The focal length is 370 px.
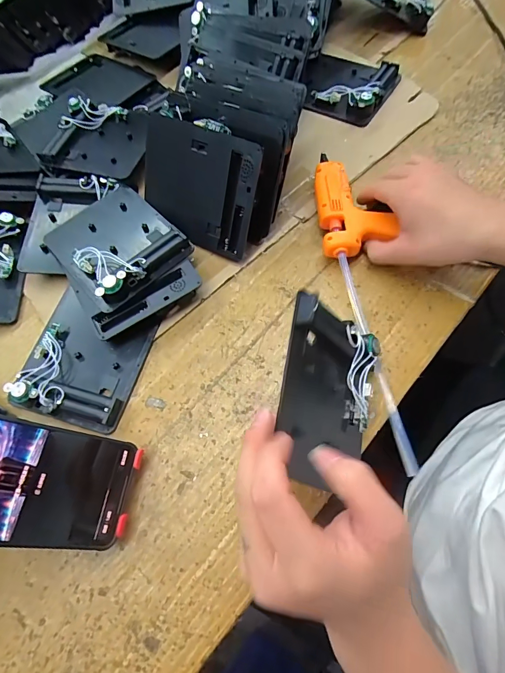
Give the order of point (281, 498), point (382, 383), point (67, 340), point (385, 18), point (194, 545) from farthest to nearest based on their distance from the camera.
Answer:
point (385, 18), point (67, 340), point (382, 383), point (194, 545), point (281, 498)

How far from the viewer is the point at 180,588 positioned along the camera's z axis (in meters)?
0.28

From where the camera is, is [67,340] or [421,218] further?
[67,340]

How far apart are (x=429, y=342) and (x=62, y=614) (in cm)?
37.5

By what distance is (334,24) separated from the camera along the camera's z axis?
22.16 inches

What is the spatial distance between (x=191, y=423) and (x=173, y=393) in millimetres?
33

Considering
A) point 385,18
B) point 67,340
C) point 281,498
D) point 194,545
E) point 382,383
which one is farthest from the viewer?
point 385,18

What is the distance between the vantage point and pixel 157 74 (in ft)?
1.81

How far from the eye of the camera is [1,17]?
541mm

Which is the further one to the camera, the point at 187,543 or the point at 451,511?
the point at 451,511

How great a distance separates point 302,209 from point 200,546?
0.35m

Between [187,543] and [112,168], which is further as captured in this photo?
[112,168]

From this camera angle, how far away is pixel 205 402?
0.33 meters

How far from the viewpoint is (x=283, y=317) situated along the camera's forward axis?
0.36 meters

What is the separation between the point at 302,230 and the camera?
405 millimetres

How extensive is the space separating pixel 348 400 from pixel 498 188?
1.022 ft

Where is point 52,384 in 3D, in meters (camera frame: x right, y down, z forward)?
(-0.182, 0.044, 0.333)

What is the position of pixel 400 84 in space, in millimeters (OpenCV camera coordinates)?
(191, -327, 474)

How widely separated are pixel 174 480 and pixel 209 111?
13.38 inches

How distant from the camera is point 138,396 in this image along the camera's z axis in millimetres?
340

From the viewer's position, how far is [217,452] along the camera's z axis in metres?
0.31

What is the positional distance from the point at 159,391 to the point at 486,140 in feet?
1.57

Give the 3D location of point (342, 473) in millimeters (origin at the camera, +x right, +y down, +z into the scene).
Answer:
(48, 73, 196)
